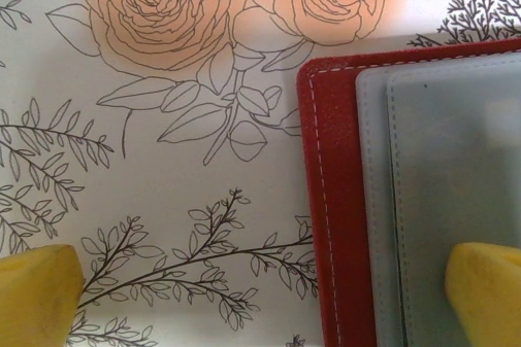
Query: aim check on the red wallet @ (326, 79), tolerance 1 inch
Result: no
Query: Ignoring left-right and up-down, how far ahead of the fingers along the approach axis is the red wallet @ (326, 79) in inches?
Result: 0.7 inches
